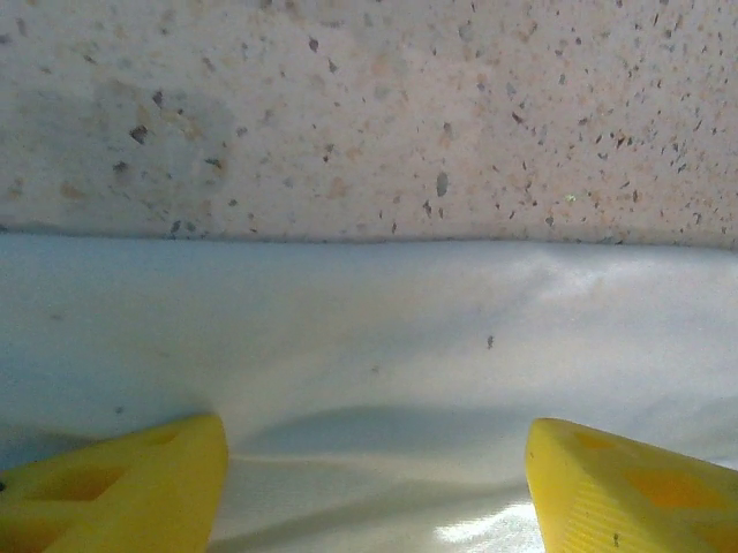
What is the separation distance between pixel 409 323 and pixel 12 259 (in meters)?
0.081

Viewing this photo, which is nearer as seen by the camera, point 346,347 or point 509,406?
point 346,347

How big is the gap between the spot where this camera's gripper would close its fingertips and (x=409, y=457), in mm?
37

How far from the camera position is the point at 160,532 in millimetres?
68

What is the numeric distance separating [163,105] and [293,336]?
5.2cm

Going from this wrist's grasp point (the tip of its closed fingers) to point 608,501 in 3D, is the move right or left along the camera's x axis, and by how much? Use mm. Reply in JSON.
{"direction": "right", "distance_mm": 33}

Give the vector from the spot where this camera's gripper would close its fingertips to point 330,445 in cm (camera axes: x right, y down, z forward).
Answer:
(-1.1, 0.8, 1.9)

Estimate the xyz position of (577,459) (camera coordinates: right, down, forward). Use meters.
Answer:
(0.034, 0.030, 0.072)

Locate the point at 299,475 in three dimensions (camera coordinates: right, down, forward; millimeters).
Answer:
(-17, 49, 110)

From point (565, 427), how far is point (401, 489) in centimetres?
6.1

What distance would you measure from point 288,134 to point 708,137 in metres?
0.139

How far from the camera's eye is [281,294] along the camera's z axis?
96 mm

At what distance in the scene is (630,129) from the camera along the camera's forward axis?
128 mm

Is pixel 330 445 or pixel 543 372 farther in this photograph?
pixel 543 372

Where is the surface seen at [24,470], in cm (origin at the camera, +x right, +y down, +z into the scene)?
(-5.3, 3.0, 6.8)

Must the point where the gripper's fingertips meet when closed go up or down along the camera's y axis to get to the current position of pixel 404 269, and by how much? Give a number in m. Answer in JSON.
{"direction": "up", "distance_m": 0.036}

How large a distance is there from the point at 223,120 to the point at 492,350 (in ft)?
0.300

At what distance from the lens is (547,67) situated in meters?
0.111

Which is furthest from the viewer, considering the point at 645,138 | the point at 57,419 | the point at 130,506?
the point at 645,138

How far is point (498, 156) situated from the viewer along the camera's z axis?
0.111m

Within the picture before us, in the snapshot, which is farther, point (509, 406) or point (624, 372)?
point (624, 372)

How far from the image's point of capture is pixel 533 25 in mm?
106

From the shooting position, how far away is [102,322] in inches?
3.26

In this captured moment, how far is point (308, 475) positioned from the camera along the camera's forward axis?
0.111 metres

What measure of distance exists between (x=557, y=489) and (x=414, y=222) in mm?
61

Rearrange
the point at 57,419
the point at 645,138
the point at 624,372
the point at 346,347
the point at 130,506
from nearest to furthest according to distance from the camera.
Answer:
the point at 130,506
the point at 57,419
the point at 346,347
the point at 645,138
the point at 624,372

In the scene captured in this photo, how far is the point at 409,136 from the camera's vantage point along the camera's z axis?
0.100 m
